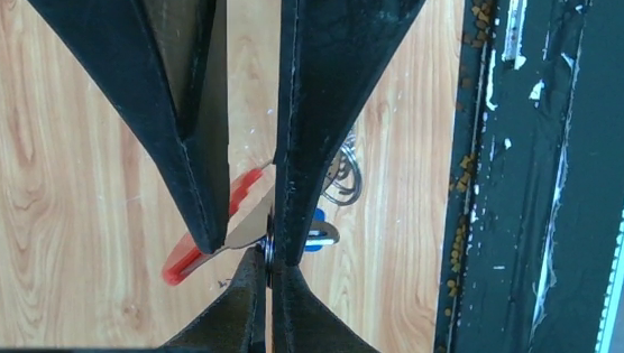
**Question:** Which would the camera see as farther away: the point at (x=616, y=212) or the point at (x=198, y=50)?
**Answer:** point at (x=616, y=212)

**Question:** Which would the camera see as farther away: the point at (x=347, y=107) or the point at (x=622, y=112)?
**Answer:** point at (x=622, y=112)

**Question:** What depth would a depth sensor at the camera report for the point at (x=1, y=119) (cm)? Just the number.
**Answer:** 39.8

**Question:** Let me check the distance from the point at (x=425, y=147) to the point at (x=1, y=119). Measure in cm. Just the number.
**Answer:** 35.8

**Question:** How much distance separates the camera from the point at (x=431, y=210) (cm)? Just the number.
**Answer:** 41.0

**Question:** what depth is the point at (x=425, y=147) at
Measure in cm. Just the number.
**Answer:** 40.0

